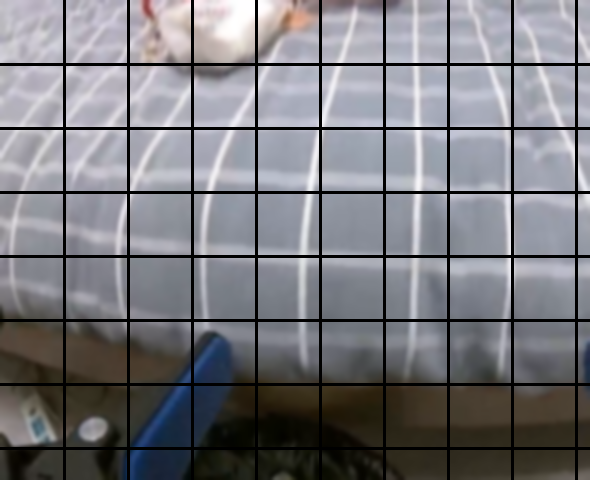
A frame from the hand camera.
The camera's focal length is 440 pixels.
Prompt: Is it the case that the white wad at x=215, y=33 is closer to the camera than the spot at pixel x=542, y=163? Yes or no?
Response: no

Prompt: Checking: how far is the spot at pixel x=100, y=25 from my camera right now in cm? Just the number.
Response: 37

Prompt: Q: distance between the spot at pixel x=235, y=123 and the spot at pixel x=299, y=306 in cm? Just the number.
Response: 11

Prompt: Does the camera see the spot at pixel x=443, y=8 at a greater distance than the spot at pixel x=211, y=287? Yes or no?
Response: yes

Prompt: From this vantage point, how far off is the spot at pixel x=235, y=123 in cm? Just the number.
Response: 23

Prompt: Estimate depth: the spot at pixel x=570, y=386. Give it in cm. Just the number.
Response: 19

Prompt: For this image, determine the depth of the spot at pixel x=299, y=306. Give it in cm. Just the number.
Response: 19

